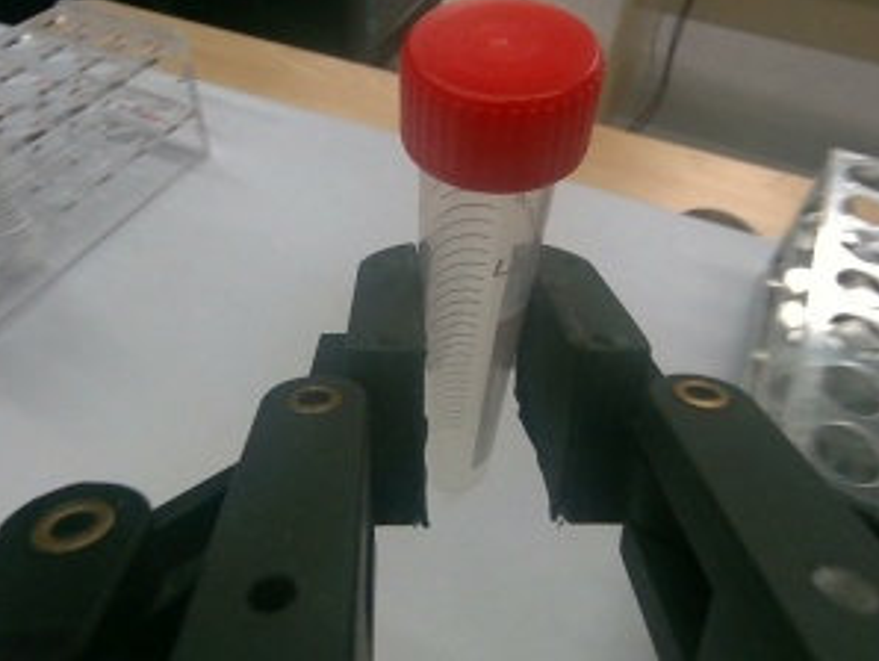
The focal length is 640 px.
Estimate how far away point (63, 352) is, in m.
0.272
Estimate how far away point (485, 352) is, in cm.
9.0
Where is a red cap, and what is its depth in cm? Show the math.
Position in the image: (499, 84)
Opposite edges: (402, 94), (597, 94)
Apparent span = 597 − 402 = 195 px
Real span ≈ 1.9 cm
Distance from the camera = focal length × real span ÷ apparent span = 640 × 1.9 ÷ 195 = 6.2 cm
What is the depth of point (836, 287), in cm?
21.3
